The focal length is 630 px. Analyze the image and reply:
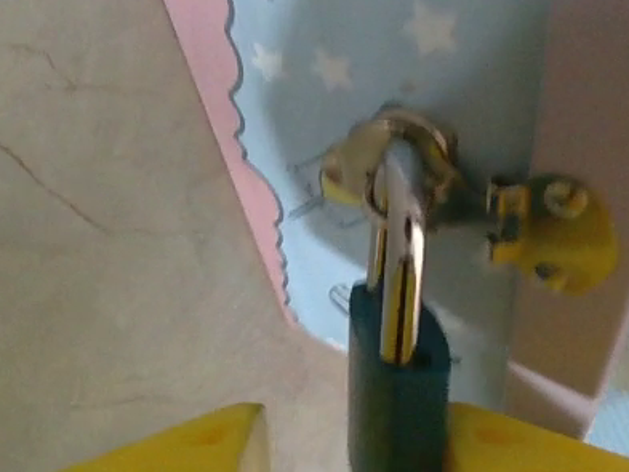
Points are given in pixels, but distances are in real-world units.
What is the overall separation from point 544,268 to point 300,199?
4.9cm

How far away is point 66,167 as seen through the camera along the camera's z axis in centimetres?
9.0

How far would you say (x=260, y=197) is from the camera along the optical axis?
122mm

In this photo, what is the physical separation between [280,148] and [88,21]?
0.119 ft

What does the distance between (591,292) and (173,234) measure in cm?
7.1

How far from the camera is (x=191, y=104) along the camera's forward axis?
106 millimetres

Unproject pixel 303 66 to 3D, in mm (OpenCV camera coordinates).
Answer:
(-2, -24, 90)

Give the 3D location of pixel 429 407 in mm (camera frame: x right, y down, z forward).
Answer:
(14, 21, 78)

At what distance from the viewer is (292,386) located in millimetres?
179

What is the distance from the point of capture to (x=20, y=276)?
0.09m

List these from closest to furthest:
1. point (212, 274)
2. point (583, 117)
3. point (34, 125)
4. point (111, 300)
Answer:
1. point (583, 117)
2. point (34, 125)
3. point (111, 300)
4. point (212, 274)

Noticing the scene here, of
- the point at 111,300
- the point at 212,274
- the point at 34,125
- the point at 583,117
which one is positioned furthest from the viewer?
the point at 212,274

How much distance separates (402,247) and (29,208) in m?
0.05

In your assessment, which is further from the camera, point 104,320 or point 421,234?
point 104,320

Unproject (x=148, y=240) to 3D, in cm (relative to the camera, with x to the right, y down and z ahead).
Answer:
(-2.8, 0.1, 11.0)

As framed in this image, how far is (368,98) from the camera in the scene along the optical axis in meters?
0.09

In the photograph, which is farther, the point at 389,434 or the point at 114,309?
the point at 114,309

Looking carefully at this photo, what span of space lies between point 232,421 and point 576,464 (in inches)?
1.68

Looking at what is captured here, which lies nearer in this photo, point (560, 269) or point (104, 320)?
point (560, 269)

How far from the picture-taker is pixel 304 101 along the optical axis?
0.09m

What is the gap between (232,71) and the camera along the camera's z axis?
99 millimetres

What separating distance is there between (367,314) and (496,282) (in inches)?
0.77

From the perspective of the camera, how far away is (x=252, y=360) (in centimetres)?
15.5
